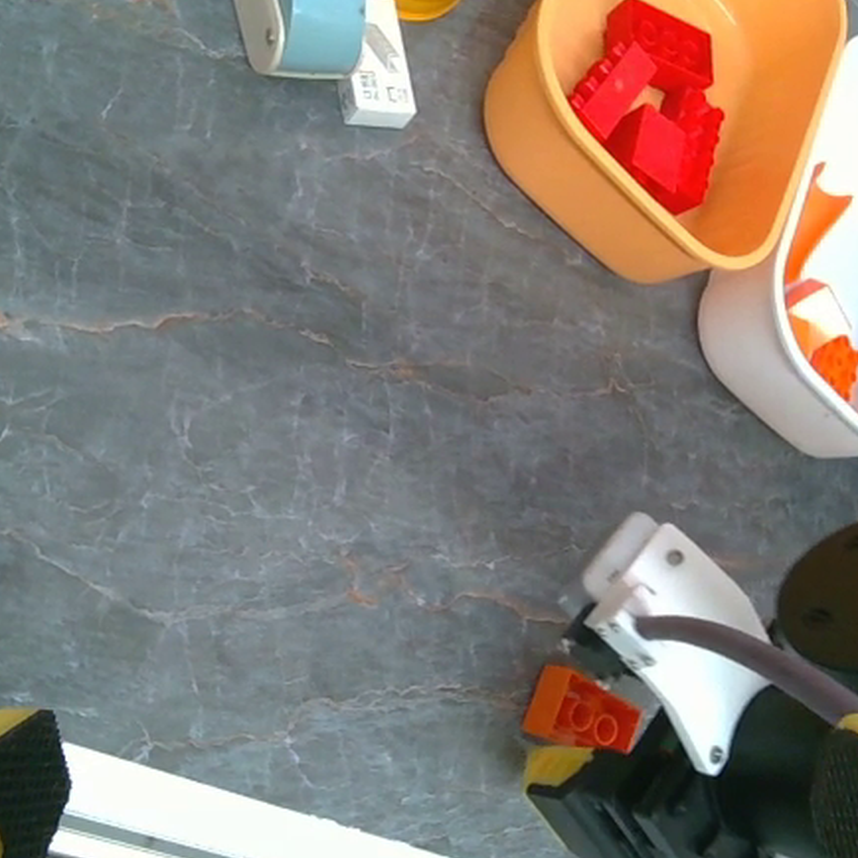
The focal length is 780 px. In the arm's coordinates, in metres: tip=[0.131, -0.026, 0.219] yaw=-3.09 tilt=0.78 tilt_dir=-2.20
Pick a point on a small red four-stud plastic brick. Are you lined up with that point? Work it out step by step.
Small red four-stud plastic brick: pixel (570, 712)
Spot straight below the gripper: (131, 629)
Error right in the image ≈ 0.182 m
Error up in the image ≈ -0.044 m
Image right, in the arm's axes = (cos(yaw), sin(yaw)) = (cos(-3.09), sin(-3.09)) = (-0.999, -0.052)
Image up, in the arm's axes = (-sin(yaw), cos(yaw)) = (0.052, -0.999)
Move = error right · image right + error up · image up = 0.182 · (-0.999, -0.052) + (-0.044) · (0.052, -0.999) = (-0.184, 0.034) m
New position = tip + move = (0.131, -0.026) + (-0.184, 0.034) = (-0.053, 0.008) m
Distance to move = √((-0.184)² + 0.034²) = 0.187 m
Lined up (within 0.02 m)? 0.187 ≥ 0.02, so no
